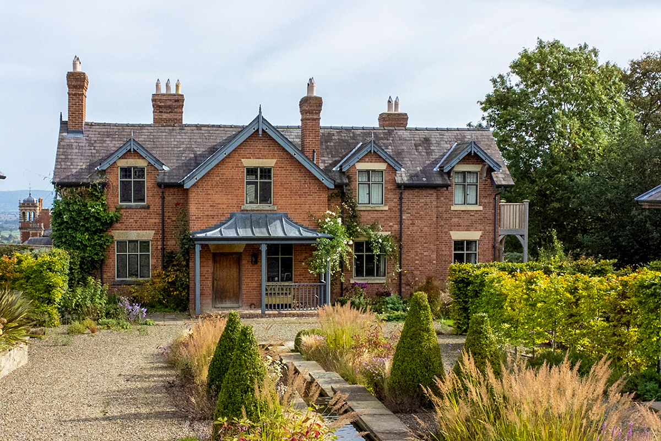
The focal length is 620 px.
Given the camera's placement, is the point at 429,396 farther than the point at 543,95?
No

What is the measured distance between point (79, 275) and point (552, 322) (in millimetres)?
15461

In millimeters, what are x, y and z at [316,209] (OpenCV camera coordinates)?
(-501, -403, 22219)

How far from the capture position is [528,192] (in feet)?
109

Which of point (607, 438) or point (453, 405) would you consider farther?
point (453, 405)

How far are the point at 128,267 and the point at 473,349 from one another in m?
16.4

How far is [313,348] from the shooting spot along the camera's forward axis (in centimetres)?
1301

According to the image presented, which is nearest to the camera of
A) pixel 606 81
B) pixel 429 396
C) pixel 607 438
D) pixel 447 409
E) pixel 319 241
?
pixel 607 438

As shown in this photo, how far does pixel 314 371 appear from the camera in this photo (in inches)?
454

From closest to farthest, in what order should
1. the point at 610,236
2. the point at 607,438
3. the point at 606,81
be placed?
the point at 607,438 → the point at 610,236 → the point at 606,81

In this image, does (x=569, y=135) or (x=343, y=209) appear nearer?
(x=343, y=209)

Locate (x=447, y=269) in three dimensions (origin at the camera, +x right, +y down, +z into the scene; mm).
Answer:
(4433, 1867, 23578)

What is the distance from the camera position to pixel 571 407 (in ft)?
19.1

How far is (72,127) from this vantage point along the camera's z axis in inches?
895

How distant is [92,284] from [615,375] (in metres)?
15.1

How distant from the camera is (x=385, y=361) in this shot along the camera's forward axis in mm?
10695

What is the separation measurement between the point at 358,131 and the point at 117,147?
9.24 m

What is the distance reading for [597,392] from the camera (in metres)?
5.23

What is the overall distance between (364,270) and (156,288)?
292 inches

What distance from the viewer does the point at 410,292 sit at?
23.1m

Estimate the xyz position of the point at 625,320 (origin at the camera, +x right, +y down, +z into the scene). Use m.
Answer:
(5.27, 1.79, 11.12)

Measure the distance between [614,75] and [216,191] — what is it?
23493 millimetres

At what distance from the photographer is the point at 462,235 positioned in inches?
934
